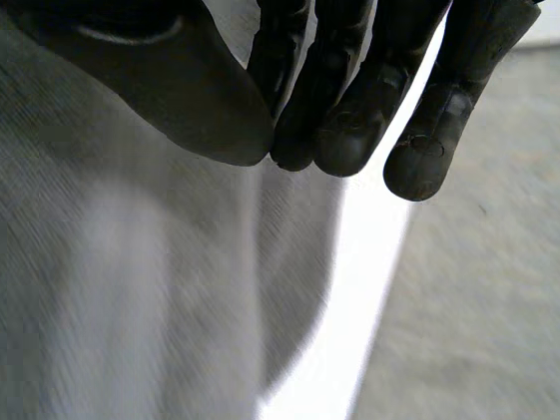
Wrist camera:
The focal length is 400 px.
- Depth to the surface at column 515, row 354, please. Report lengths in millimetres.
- 449 mm
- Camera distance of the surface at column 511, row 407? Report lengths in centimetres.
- 42 cm
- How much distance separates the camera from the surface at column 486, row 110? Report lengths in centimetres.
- 66 cm
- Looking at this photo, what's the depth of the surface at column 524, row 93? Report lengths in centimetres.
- 65 cm
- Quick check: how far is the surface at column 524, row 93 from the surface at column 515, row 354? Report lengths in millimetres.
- 440 mm
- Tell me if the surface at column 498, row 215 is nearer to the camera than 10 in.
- No
